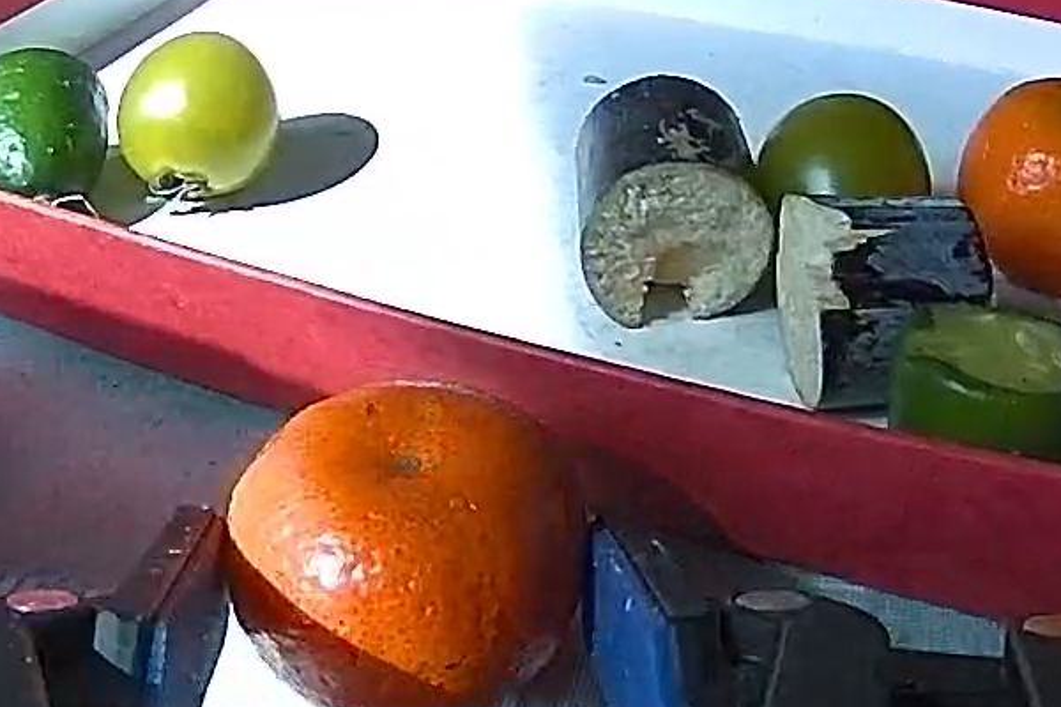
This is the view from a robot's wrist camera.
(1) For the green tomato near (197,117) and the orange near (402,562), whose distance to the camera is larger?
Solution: The green tomato
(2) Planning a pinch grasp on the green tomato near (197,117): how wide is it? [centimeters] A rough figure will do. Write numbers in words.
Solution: Three centimetres
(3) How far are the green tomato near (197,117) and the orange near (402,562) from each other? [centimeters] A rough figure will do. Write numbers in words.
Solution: Sixteen centimetres
